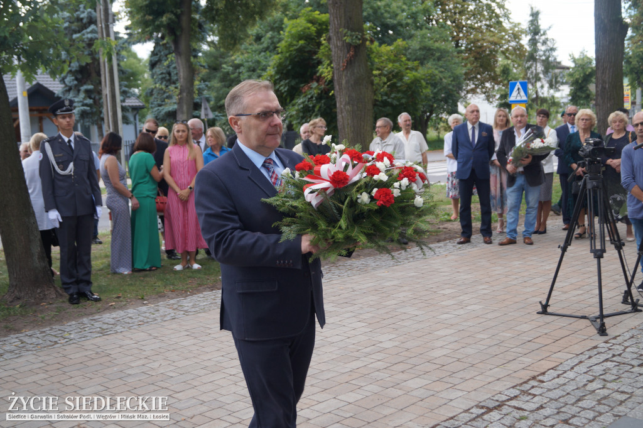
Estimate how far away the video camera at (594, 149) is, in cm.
633.2
